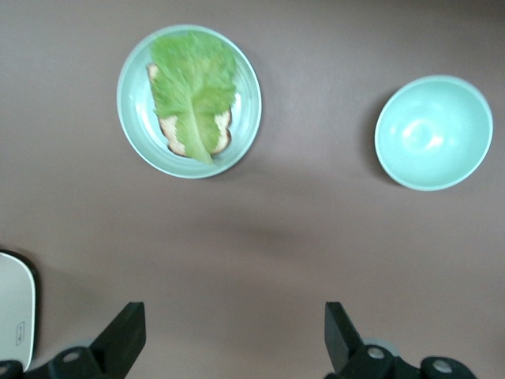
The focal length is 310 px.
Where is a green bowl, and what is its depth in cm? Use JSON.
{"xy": [434, 133], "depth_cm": 40.4}
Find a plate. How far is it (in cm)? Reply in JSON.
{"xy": [130, 103], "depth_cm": 42.9}
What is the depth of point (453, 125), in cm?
39.2
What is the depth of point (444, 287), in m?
0.458
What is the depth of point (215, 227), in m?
0.473
